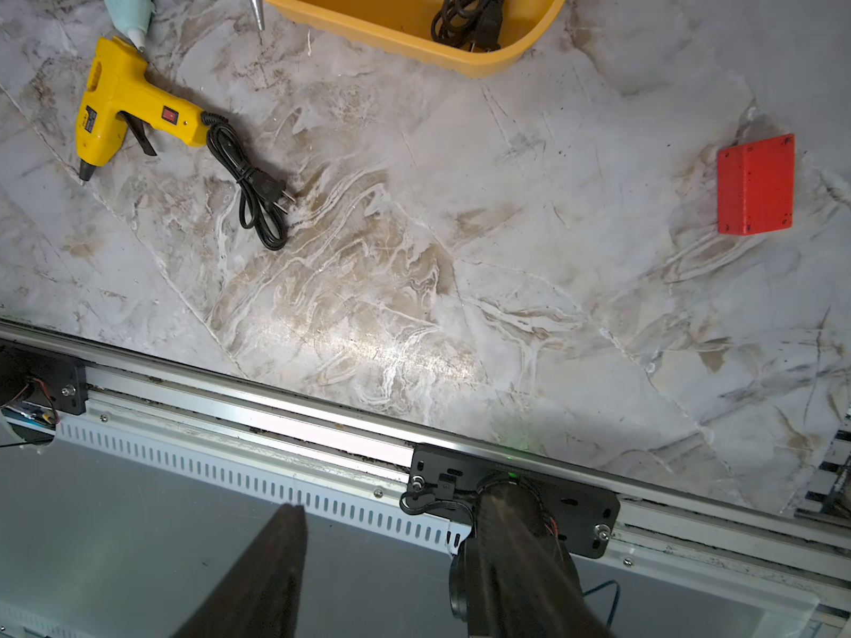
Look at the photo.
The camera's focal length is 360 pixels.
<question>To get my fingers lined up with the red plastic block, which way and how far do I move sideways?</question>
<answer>9.5 inches right.</answer>
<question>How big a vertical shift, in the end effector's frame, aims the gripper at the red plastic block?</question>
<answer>2.5 inches up.</answer>
